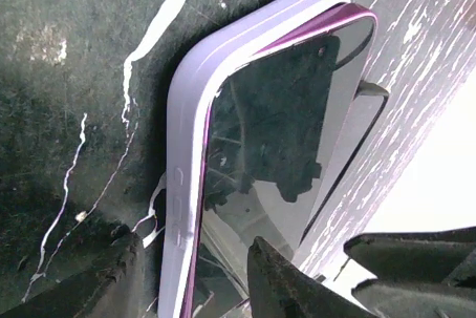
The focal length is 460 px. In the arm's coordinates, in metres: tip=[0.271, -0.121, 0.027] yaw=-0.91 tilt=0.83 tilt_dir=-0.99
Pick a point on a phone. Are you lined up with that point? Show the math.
Phone: at (264, 83)
Where the gripper would land if lowered vertically: (192, 238)
Error right in the image ≈ 0.029 m
Error up in the image ≈ 0.049 m
Image right, in the arm's axes = (cos(yaw), sin(yaw)) = (cos(-0.91), sin(-0.91)) = (0.614, -0.790)
Image up, in the arm's axes = (-sin(yaw), cos(yaw)) = (0.790, 0.614)
Move = error right × image right + error up × image up = 0.029 × (0.614, -0.790) + 0.049 × (0.790, 0.614) = (0.057, 0.007) m
Goal = tip + move = (0.271, -0.121) + (0.057, 0.007) = (0.328, -0.114) m
Length of the move = √(0.057² + 0.007²) = 0.057 m
Lined up (within 0.02 m)? 0.057 ≥ 0.02, so no
